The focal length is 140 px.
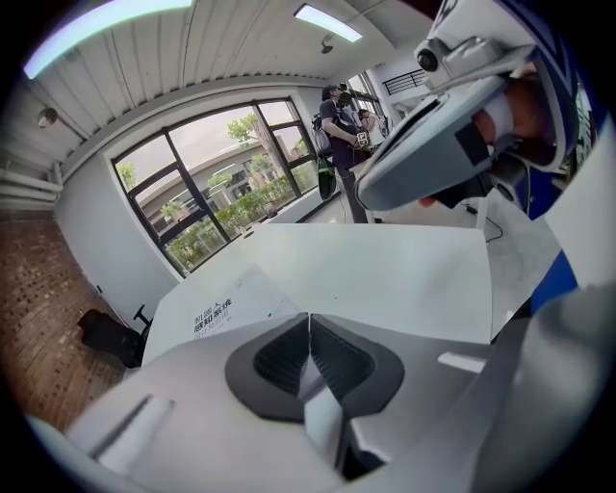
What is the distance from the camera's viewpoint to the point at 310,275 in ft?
0.753

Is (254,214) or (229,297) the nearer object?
(229,297)

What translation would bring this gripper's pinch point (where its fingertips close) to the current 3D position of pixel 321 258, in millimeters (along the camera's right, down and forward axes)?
(19, -27, 147)

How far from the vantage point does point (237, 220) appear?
2367 millimetres

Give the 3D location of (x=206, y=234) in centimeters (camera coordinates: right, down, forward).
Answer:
(-161.2, -15.2, 206.5)

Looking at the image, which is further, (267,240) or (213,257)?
(213,257)

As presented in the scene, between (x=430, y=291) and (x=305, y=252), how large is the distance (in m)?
0.221

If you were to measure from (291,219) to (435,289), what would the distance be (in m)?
2.682

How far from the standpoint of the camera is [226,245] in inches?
89.80

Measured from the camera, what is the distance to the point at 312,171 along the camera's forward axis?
10.559ft

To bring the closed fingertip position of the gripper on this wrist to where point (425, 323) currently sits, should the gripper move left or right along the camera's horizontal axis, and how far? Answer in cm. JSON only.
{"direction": "right", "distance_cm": 10.1}

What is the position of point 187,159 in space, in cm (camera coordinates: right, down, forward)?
(-185.3, -131.4, 168.1)

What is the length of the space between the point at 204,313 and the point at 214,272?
0.213 meters

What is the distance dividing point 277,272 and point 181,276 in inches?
94.46

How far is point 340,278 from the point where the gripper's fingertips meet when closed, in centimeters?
9.6

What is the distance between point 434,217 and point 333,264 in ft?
5.970

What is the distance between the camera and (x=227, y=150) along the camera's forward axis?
206.7cm

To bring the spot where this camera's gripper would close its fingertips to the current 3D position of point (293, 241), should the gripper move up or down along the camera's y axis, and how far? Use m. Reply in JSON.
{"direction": "up", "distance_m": 0.060}

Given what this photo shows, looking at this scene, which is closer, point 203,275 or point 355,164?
point 203,275

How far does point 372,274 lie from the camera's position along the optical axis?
0.179 meters

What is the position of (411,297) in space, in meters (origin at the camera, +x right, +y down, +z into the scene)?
(0.111, 0.056, 0.129)

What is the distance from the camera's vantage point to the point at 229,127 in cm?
198.4

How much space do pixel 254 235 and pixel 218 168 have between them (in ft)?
7.474

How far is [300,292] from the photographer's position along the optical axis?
0.207m

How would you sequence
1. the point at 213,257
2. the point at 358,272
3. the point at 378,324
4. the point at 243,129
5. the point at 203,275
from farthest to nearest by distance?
the point at 243,129 > the point at 213,257 > the point at 203,275 > the point at 358,272 > the point at 378,324

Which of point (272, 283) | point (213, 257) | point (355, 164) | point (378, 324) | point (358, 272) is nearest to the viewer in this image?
point (378, 324)

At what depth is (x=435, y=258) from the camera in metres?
0.150
